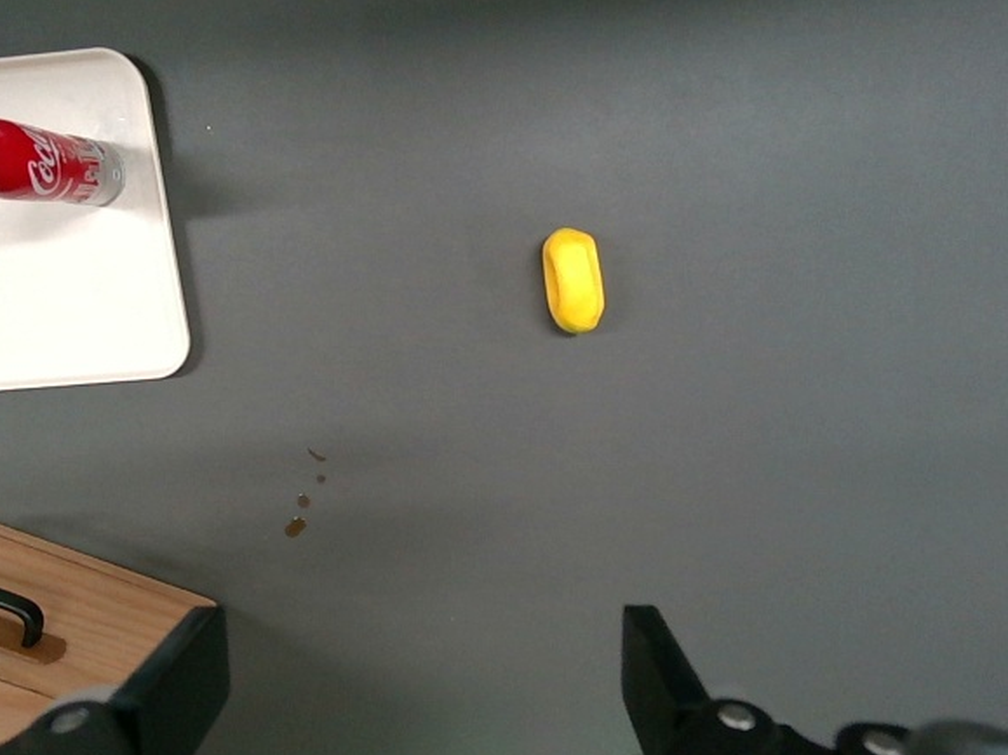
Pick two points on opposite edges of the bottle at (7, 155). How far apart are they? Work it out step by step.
Actual size ≈ 5.0 cm
Edges: (0, 195), (14, 121)
Size in the image = √((14 - 0)² + (195 - 121)²) = 75 px
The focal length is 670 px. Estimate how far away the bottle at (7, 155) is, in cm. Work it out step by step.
Distance = focal length × actual size / size in the image = 670 × 5.0 / 75 = 44.7 cm
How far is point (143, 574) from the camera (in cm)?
63.5
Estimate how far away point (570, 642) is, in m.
0.636
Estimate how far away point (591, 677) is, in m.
0.644
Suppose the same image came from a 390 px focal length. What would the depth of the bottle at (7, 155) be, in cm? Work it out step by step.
Distance = focal length × actual size / size in the image = 390 × 5.0 / 75 = 26.0 cm
